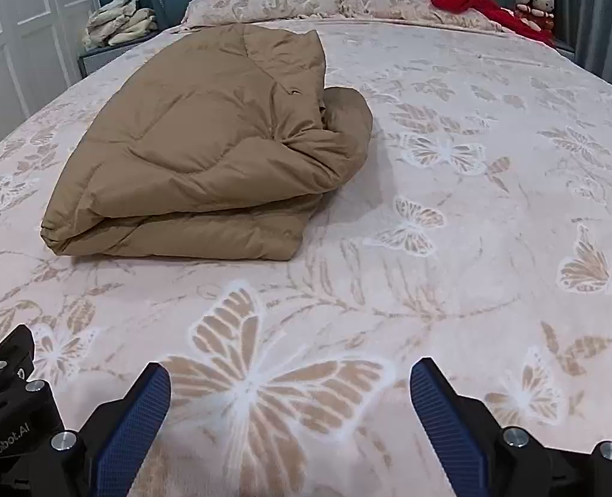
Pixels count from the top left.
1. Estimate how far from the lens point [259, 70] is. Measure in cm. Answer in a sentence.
Seen from the camera, point [259, 70] lies at a depth of 33.4 cm.
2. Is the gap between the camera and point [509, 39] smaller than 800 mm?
No
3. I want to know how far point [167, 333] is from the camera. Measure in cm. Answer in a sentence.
In this image, the depth of point [167, 333] is roughly 23.0 cm.
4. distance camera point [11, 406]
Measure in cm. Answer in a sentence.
In camera coordinates, point [11, 406] has a depth of 7.9 cm.
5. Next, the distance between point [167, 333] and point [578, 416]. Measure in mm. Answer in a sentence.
Between point [167, 333] and point [578, 416], the distance is 276 mm.
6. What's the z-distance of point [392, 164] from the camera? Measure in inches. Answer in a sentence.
The range from the camera to point [392, 164] is 15.0 in.
